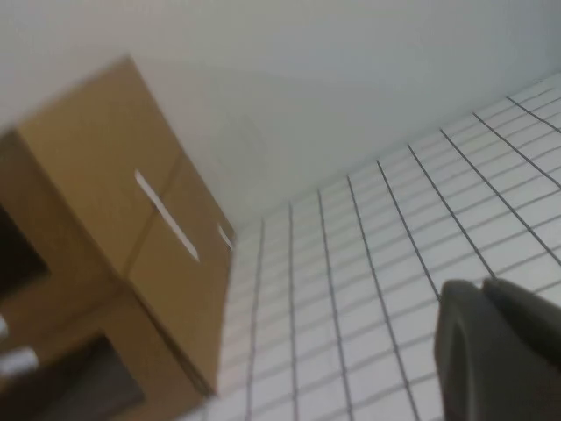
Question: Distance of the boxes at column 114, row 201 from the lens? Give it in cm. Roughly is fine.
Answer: 52 cm

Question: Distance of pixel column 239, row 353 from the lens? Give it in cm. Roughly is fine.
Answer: 55 cm

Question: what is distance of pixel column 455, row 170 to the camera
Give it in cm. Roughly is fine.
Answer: 64 cm

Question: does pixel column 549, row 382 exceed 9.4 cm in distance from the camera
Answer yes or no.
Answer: No

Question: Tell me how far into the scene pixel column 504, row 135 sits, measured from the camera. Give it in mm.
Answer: 653 mm

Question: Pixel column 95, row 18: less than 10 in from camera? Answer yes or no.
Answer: No

